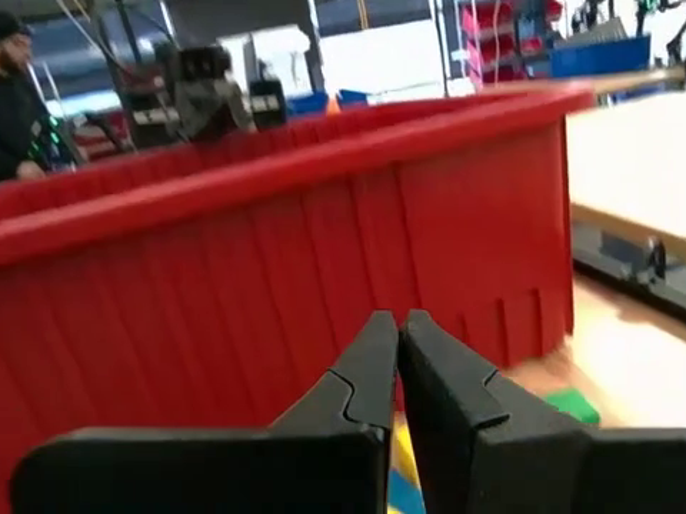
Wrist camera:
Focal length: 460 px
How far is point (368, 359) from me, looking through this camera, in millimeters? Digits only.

80

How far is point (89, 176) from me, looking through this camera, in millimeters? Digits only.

529

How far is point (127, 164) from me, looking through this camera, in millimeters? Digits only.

537

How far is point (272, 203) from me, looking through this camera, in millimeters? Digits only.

257

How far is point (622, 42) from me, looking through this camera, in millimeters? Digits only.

2755

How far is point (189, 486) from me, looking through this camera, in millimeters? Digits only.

36

